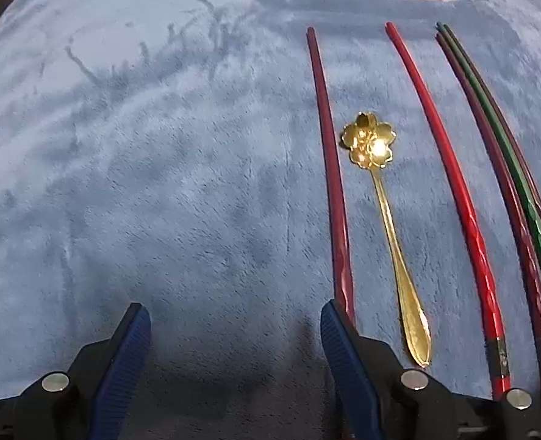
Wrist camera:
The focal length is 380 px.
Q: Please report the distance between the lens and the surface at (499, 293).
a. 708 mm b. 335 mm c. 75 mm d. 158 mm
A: d
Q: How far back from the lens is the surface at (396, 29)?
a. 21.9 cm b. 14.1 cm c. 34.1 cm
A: a
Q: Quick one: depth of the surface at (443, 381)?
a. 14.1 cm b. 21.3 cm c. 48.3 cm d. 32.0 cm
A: a
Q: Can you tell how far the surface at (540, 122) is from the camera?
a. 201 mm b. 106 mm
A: a
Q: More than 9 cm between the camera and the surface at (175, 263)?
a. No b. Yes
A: b
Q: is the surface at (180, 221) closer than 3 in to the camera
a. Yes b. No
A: b
